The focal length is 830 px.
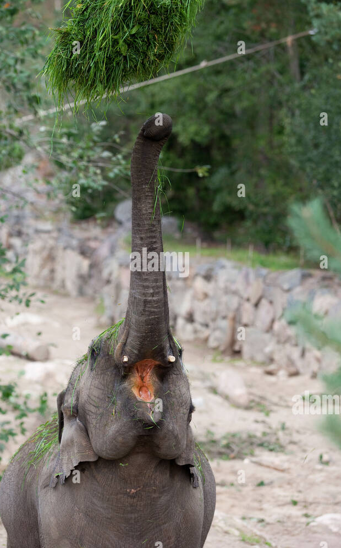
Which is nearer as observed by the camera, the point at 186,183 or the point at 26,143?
the point at 26,143

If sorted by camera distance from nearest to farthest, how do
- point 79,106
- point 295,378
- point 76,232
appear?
point 79,106
point 295,378
point 76,232

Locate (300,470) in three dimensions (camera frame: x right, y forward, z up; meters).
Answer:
(1.76, 11.15, -2.66)

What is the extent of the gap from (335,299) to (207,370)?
2.90 m

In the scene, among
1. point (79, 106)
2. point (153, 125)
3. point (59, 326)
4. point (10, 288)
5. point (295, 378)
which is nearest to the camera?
point (153, 125)

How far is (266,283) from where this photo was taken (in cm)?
1696

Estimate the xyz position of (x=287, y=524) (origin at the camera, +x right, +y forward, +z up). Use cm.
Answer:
(131, 917, -279)

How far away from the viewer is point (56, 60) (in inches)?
160

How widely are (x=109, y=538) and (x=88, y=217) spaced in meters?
23.7

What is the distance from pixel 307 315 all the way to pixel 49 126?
7.65 m

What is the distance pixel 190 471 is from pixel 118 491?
0.36m

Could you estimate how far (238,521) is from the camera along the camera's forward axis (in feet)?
30.0

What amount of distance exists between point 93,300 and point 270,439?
1118 cm

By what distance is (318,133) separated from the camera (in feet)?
53.1

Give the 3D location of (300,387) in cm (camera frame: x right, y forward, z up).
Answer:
(236, 1498, -206)

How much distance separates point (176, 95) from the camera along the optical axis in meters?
21.5

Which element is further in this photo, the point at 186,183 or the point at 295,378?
the point at 186,183

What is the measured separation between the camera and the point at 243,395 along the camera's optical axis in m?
14.1

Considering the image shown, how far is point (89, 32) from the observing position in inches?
153

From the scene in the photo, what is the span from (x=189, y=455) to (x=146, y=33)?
1.97m

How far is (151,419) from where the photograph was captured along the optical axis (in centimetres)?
358

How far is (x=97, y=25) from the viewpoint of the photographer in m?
3.83

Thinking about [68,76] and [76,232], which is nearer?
[68,76]
